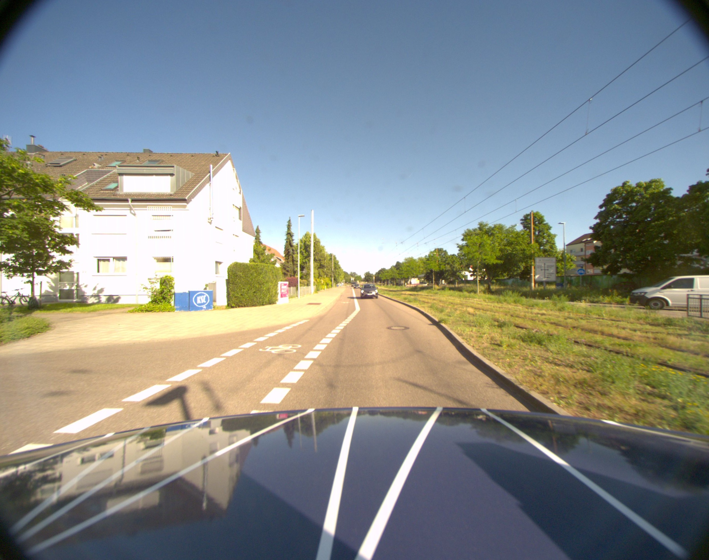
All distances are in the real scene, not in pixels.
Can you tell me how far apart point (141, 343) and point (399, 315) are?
36.3 feet

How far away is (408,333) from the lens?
8985 mm

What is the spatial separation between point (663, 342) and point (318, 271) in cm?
4487

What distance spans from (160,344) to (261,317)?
16.7 ft

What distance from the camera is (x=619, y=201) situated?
960 inches

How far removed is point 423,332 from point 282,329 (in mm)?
5258

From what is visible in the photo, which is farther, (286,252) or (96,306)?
(286,252)

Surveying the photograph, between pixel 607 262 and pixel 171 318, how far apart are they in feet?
116

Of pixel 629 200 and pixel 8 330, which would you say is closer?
pixel 8 330

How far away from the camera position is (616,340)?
7.30m

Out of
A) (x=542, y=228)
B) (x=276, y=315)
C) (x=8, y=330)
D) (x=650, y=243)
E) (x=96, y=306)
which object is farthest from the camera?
(x=542, y=228)

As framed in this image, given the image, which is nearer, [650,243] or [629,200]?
[650,243]

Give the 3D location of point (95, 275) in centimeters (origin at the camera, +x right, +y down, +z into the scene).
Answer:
(-1736, -48, 1657)

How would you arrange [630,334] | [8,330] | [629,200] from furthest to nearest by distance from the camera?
[629,200] → [630,334] → [8,330]

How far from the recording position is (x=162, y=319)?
36.3 feet

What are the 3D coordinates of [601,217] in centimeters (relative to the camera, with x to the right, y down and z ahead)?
(2374, -627, 2408)

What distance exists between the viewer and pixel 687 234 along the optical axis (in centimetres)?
1860

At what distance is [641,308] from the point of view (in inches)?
565

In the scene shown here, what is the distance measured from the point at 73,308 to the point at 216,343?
13.4 m

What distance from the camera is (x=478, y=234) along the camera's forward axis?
35817 mm

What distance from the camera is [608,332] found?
8832 millimetres

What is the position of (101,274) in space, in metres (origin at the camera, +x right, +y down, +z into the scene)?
(-20.78, -0.68, 20.36)

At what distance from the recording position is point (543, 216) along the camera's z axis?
37353 mm
